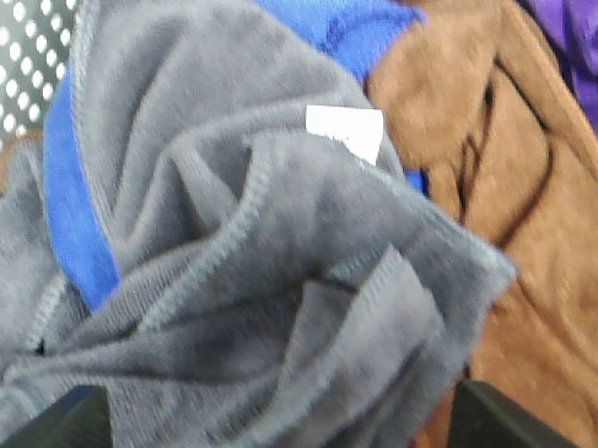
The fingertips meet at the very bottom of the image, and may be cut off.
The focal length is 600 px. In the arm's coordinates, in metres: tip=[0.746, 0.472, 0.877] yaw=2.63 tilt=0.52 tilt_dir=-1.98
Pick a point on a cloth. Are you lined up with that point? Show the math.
Cloth: pixel (292, 316)
Where the gripper would land: (277, 427)
Error right in the image ≈ 0.002 m
Error up in the image ≈ 0.027 m
Image right, in the arm's axes = (cos(yaw), sin(yaw)) = (cos(2.63), sin(2.63)) = (-0.872, 0.490)
Image up, in the arm's axes = (-sin(yaw), cos(yaw)) = (-0.490, -0.872)
Move = error right · image right + error up · image up = 0.002 · (-0.872, 0.490) + 0.027 · (-0.490, -0.872) = (-0.015, -0.023) m
Goal = tip + move = (0.746, 0.472) + (-0.015, -0.023) = (0.731, 0.449) m
Distance to move = √((-0.015)² + (-0.023)²) = 0.027 m
Lined up (within 0.02 m)? 0.027 ≥ 0.02, so no
